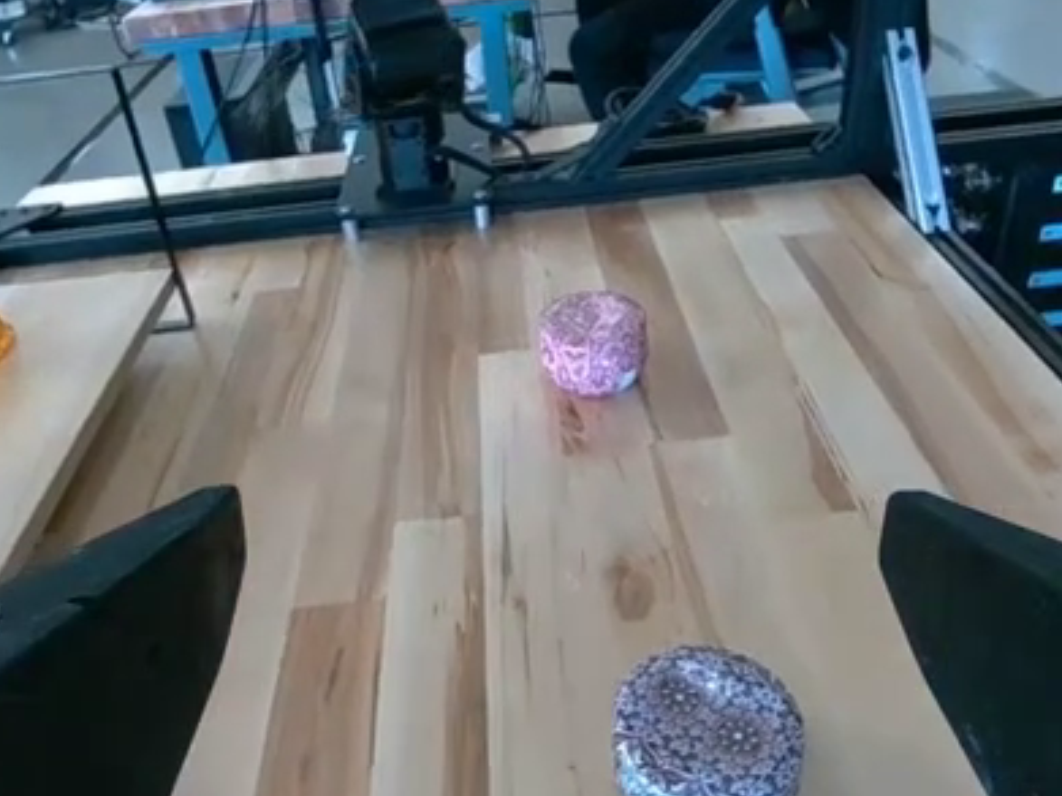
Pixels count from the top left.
Let me know whether the lilac round holder at 593,321 exceeds 0.1 metres in width. Yes or no?
no
How far is the lilac round holder at 593,321 from me, looking through this camera (m)?
Depth: 0.501 metres.
